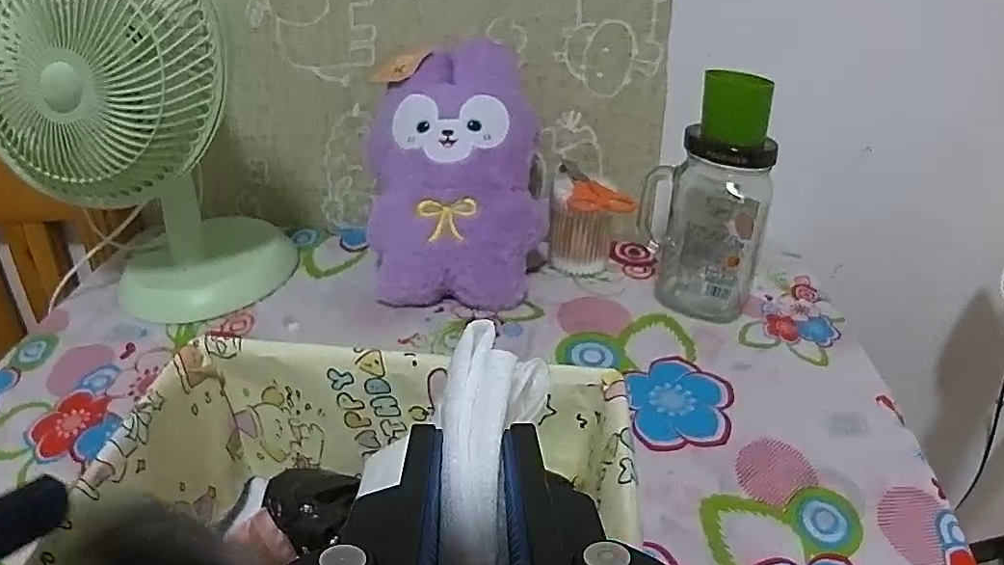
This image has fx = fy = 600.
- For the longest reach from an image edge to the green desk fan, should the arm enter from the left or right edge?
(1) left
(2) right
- (2) right
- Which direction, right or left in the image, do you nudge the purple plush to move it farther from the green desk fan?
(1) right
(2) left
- (1) right
